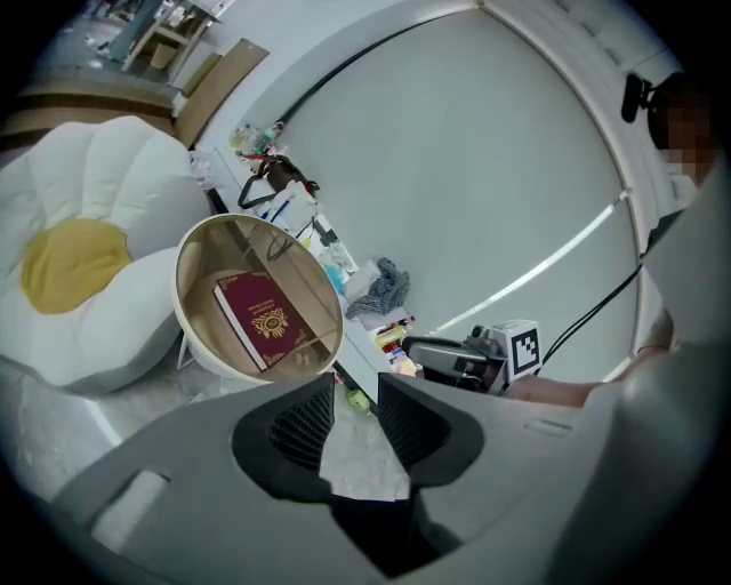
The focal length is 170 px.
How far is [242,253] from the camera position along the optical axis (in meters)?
0.65

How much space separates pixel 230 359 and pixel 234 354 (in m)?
0.01

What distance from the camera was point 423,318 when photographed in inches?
39.86

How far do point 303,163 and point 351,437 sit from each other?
69.02 inches

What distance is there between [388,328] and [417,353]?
2.602 feet

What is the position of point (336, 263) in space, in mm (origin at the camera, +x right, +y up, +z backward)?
(-156, 149, -946)

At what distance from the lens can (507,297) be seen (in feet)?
2.84

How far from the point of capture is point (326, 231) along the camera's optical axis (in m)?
1.01

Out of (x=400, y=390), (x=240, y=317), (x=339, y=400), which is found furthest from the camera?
(x=339, y=400)

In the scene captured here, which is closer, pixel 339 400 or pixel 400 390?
pixel 400 390

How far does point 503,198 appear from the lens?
713mm

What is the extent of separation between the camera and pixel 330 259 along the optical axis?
3.059ft

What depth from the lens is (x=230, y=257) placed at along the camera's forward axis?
0.61m

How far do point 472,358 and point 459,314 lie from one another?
0.89 metres

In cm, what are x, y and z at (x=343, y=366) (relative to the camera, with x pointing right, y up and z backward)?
(-14.0, -50.7, -108.7)

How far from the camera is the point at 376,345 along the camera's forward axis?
0.99 metres

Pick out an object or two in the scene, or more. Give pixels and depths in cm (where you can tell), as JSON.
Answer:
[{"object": "sofa", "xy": [70, 262]}, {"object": "book", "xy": [264, 320], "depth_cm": 37.4}]

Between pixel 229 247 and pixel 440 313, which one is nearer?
pixel 229 247
